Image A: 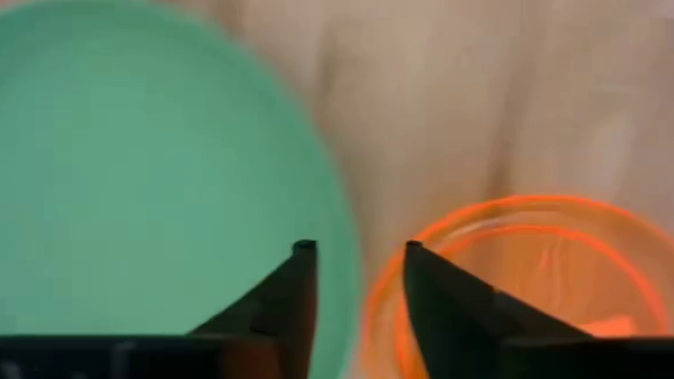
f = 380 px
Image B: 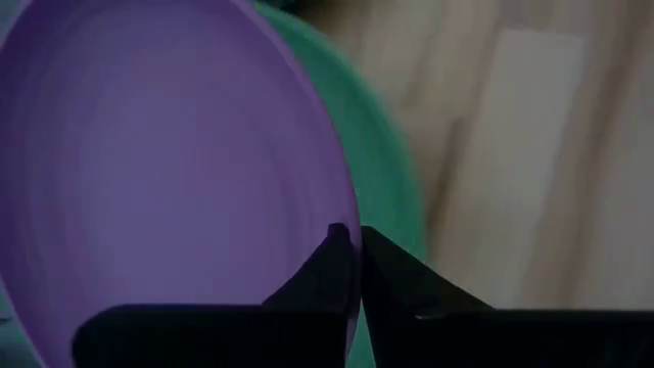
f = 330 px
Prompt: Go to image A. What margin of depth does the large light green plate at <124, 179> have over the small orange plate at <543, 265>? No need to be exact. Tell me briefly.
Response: About 3 cm.

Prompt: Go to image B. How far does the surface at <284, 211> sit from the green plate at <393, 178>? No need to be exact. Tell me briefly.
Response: Close to 7 cm.

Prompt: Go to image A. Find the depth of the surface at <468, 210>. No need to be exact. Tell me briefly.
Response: 18 cm or so.

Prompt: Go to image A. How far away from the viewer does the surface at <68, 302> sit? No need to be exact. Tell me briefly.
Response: Close to 22 cm.

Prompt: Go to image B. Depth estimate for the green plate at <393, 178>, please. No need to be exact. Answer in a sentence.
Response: It's roughly 17 cm from the lens.

